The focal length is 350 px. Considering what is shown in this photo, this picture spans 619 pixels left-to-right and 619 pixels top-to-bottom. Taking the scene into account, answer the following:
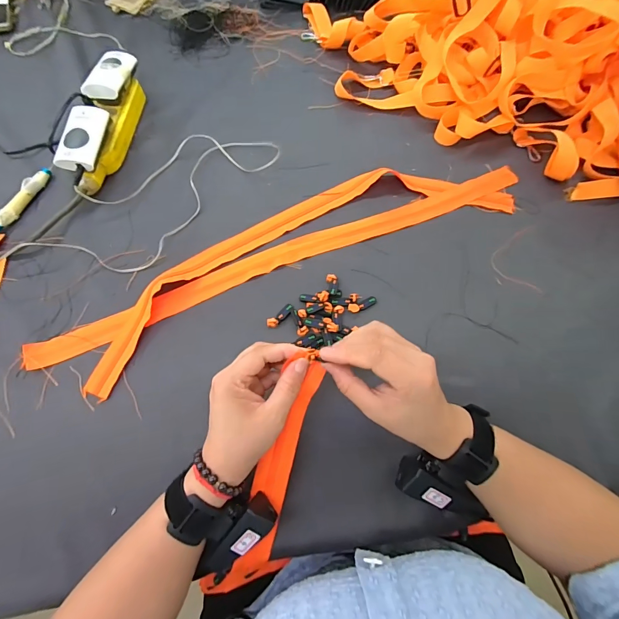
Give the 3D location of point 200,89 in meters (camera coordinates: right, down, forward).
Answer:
(-0.183, -0.369, 0.584)

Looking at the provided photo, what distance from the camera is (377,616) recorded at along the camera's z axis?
249mm

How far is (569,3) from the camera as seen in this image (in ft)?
1.61

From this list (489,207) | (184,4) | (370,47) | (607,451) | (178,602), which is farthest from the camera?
(184,4)

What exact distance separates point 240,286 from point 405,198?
10.65 inches

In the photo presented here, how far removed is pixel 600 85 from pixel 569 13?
108mm

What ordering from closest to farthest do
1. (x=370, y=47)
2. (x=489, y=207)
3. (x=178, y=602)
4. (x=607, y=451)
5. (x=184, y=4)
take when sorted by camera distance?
(x=178, y=602)
(x=607, y=451)
(x=489, y=207)
(x=370, y=47)
(x=184, y=4)

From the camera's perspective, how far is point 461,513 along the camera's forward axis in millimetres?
347

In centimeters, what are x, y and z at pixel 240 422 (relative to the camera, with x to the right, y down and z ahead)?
(-5.7, 9.4, 29.0)

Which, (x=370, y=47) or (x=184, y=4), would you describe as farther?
(x=184, y=4)

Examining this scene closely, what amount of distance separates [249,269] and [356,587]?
1.158 ft

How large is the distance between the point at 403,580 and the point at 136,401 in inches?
12.51

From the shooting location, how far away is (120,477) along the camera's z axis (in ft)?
1.21

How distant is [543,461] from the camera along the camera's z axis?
0.33m

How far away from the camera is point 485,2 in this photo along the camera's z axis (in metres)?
0.51

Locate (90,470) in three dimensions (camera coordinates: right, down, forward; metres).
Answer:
(-0.233, 0.172, 0.371)

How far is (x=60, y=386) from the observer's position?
1.329 feet

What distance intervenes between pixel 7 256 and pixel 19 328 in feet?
0.37

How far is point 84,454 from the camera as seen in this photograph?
376 millimetres

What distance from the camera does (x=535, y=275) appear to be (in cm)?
45.7

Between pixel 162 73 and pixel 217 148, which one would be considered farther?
pixel 162 73

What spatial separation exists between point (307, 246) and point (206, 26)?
1.592 ft

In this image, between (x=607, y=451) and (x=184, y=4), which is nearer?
(x=607, y=451)
